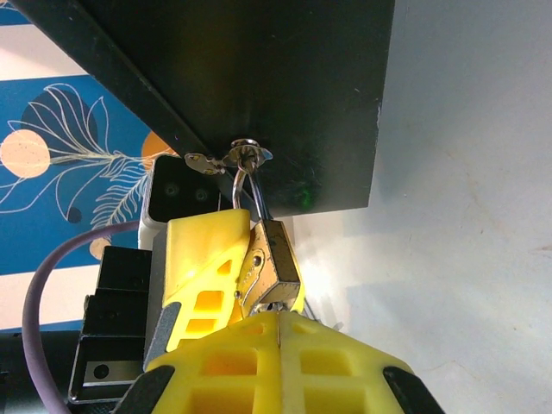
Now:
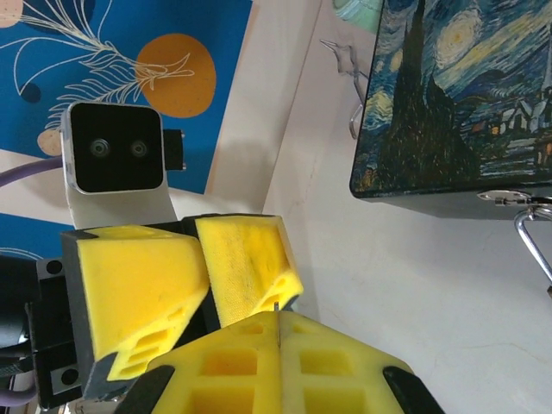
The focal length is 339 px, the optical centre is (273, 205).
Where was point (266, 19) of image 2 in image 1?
hidden
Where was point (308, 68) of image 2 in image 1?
hidden
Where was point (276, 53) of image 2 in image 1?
hidden
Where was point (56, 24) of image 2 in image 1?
[75, 155]
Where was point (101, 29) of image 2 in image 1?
[107, 143]
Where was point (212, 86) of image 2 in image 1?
hidden
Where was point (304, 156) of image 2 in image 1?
hidden
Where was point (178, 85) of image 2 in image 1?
hidden
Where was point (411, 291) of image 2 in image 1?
[385, 312]
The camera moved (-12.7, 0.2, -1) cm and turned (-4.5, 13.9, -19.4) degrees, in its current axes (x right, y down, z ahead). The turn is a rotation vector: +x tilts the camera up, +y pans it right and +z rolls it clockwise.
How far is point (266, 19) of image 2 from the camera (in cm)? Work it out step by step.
In image 1: hidden, so can't triangulate
Depth by eye ~ 70.4 cm
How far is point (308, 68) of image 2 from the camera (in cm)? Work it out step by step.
In image 1: hidden, so can't triangulate
Depth by eye ~ 66.6 cm
